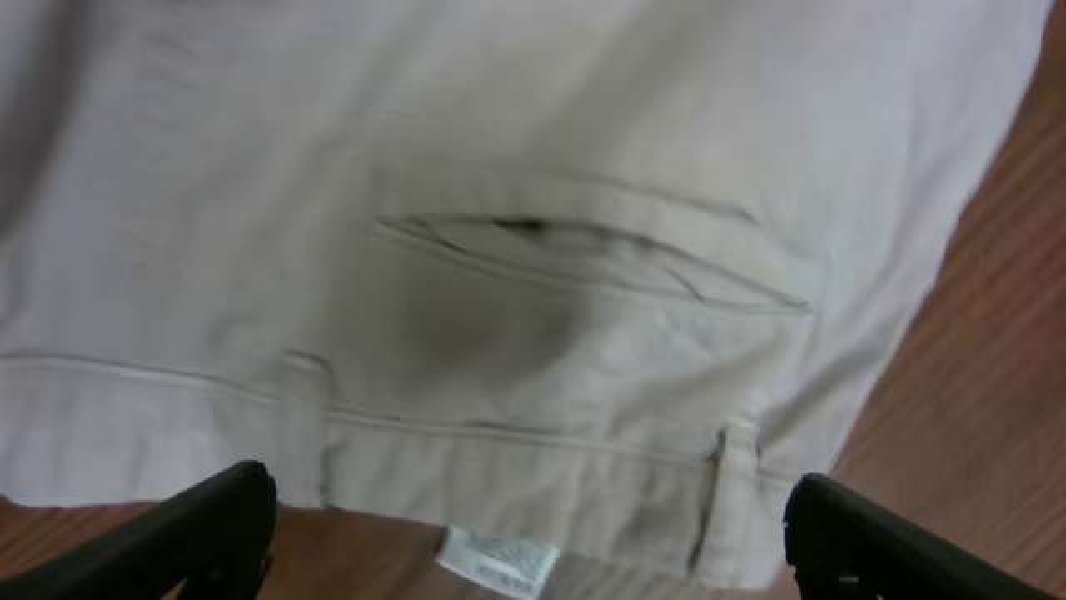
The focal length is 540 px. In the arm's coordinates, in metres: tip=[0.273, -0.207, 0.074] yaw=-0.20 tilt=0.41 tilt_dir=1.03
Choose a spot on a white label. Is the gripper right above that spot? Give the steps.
White label: pixel (505, 564)
Spot straight below the gripper: (494, 387)
Error right in the picture ≈ 0.004 m
Error up in the picture ≈ -0.060 m
Picture right, in the arm's axes = (cos(yaw), sin(yaw)) = (cos(-0.20), sin(-0.20)) = (0.980, -0.199)
Picture up, in the arm's axes = (-sin(yaw), cos(yaw)) = (0.199, 0.980)
Move = error right * picture right + error up * picture up = 0.004 * (0.980, -0.199) + (-0.060) * (0.199, 0.980) = (-0.008, -0.060) m
Goal = tip + move = (0.273, -0.207) + (-0.008, -0.060) = (0.265, -0.267) m
Distance to move = sqrt((-0.008)^2 + (-0.060)^2) = 0.061 m
Lined up (within 0.02 m)? 0.061 >= 0.02, so no
